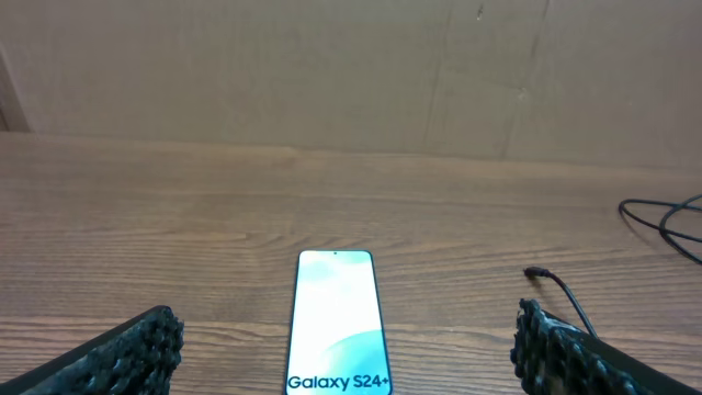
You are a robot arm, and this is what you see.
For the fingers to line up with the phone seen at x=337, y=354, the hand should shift 0.4 inches to the left.
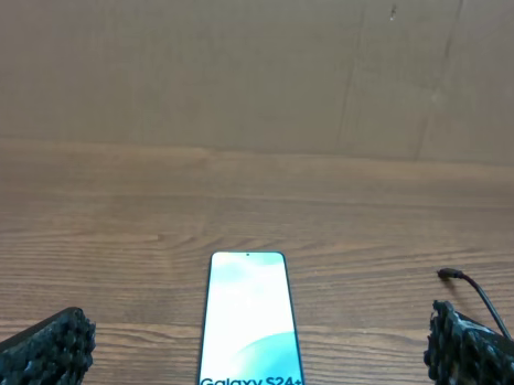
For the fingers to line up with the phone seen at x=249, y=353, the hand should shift 0.4 inches to the left.
